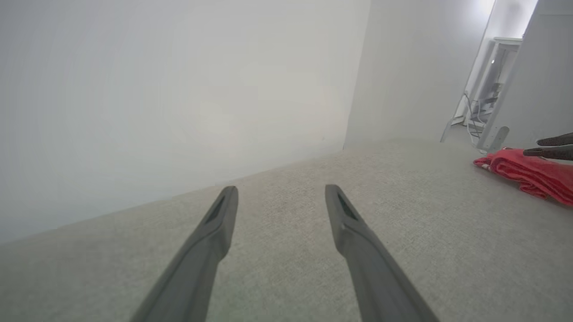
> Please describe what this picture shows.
Two dark gripper fingers reach over a mostly bare grey surface beside pale walls, with a folded red cloth and another dark gripper at the right.
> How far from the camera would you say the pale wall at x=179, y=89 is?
14.4 in.
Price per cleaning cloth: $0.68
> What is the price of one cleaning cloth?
$0.68
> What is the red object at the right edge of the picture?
A folded cloth
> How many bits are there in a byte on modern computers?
Eight
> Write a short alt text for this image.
A gripper's view of a nearly empty grey surface with a red cloth off to one side.
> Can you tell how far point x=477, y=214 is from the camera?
9.8 in.
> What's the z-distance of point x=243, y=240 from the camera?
8.3 in.
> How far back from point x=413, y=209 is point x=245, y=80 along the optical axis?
6.9 in.
